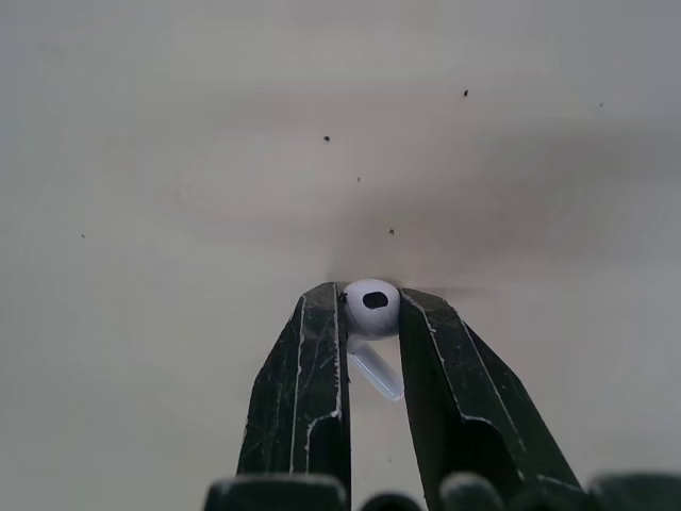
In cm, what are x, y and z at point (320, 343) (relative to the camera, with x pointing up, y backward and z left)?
(-1.4, -7.1, 0.4)

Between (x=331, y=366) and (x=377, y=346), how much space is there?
0.042 meters

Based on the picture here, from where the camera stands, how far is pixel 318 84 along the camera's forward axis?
93mm

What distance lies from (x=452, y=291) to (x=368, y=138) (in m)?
0.044

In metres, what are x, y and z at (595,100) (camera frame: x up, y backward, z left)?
(0.036, -0.094, -0.057)

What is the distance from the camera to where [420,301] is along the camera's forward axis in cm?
8.7

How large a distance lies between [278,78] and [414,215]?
4.5 centimetres

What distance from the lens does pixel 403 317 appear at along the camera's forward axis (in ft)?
0.302

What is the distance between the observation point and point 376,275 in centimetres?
10.7

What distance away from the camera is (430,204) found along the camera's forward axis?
0.331ft

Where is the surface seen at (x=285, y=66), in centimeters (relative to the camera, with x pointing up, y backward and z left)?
(4.3, -9.2, 1.3)

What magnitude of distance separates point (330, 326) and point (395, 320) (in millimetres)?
24

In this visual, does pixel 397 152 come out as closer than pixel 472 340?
No

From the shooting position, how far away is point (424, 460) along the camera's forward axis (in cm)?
7.4

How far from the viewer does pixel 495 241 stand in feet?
0.338

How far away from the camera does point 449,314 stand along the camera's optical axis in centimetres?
8.0

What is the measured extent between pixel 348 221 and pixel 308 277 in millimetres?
18

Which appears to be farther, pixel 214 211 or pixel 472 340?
pixel 214 211

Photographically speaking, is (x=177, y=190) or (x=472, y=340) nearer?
(x=472, y=340)

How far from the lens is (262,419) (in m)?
0.060

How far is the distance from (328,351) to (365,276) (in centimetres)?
4.0
